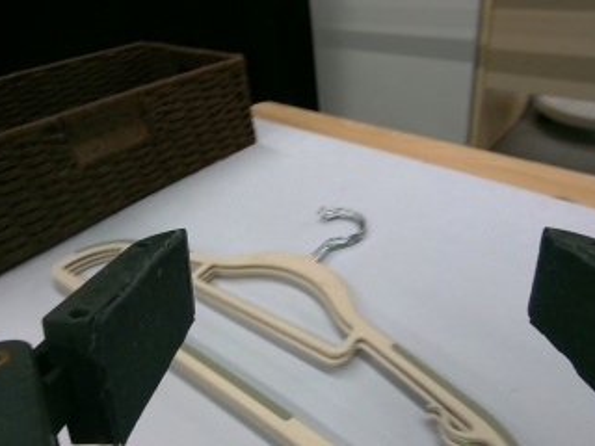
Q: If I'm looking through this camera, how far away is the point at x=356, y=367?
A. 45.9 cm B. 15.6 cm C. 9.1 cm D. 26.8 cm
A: D.
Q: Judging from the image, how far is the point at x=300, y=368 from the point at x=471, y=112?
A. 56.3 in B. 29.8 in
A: A.
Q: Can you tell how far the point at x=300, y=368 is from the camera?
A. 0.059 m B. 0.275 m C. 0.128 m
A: B.
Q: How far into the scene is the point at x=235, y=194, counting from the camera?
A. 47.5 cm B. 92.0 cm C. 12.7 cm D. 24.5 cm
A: A.
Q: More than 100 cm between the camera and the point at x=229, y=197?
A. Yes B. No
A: B.
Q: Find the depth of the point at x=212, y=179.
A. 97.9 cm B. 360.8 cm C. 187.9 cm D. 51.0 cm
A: D.
